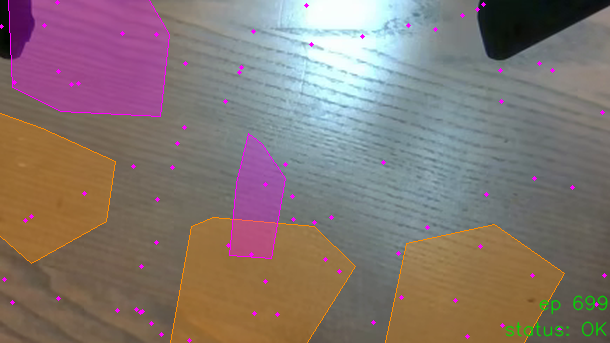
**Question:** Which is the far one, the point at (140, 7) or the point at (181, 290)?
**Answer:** point at (140, 7)

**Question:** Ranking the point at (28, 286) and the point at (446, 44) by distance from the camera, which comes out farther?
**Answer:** point at (446, 44)

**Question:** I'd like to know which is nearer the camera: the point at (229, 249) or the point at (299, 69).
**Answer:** point at (229, 249)

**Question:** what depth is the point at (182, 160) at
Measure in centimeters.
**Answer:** 26.6

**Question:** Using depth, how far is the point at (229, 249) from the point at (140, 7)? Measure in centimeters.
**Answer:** 17.9

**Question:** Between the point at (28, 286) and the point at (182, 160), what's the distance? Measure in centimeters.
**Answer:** 11.3

